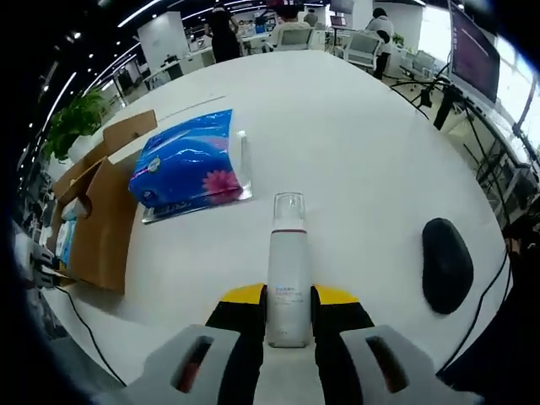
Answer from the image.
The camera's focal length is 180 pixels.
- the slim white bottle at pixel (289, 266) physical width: 3cm
